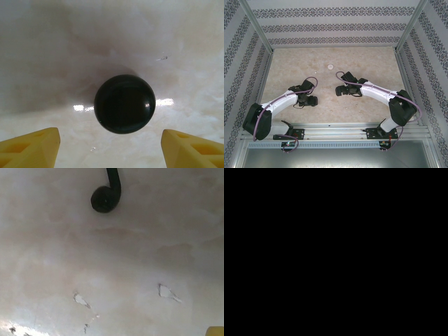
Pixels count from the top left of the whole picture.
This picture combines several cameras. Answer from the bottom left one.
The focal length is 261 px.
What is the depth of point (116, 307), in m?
0.160
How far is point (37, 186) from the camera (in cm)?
16.6
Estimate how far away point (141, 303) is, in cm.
15.7
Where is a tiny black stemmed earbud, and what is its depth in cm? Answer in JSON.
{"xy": [106, 192], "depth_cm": 15.0}
